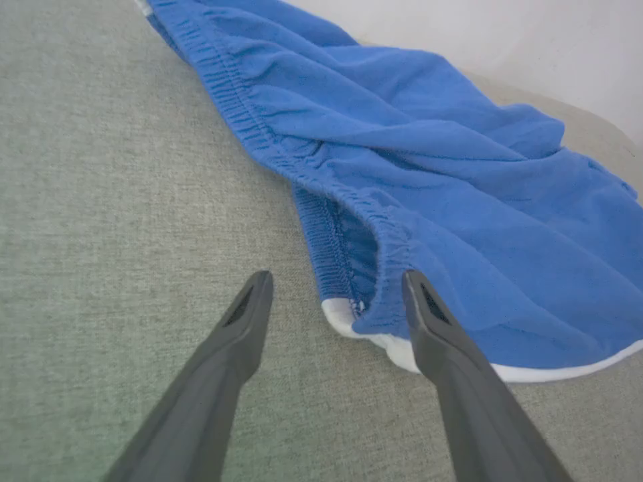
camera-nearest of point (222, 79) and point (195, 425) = point (195, 425)
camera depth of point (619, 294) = 0.175 m
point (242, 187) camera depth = 0.155 m
